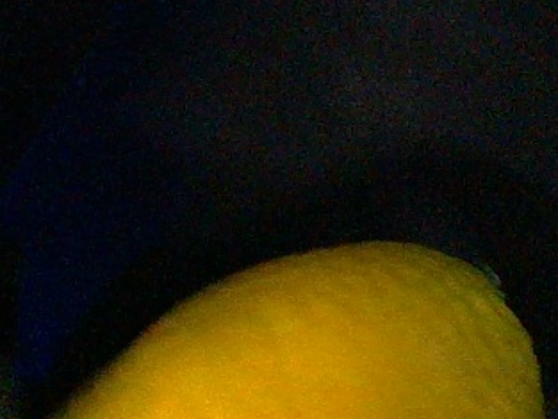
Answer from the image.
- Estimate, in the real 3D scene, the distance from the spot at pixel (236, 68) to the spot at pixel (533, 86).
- Around 0.049 meters.
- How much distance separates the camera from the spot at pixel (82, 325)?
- Around 0.105 meters.
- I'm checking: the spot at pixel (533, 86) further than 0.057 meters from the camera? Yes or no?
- Yes.
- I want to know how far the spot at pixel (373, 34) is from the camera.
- Around 0.117 meters.
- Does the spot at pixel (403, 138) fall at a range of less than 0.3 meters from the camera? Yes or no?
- Yes.
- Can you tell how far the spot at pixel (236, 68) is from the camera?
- Around 0.113 meters.
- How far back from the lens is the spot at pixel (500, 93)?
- Around 0.119 meters.
